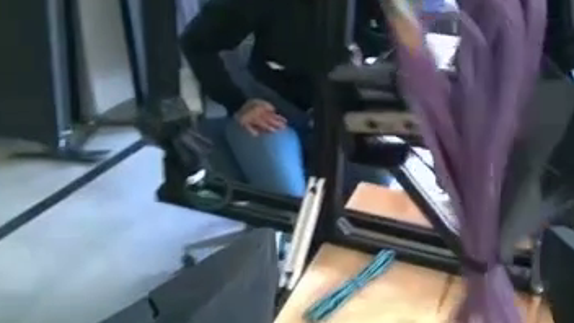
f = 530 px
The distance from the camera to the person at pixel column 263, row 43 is 1.47 m.
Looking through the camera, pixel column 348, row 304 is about 0.67 m away.
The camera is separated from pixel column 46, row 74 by 2.61 m.
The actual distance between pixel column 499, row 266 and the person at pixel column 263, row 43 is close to 1.35 m.
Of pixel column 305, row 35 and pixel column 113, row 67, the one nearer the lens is pixel column 305, row 35.
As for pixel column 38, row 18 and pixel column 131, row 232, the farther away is pixel column 38, row 18.
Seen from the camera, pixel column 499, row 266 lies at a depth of 0.18 m.
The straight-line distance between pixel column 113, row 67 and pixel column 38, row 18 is 0.50 m.
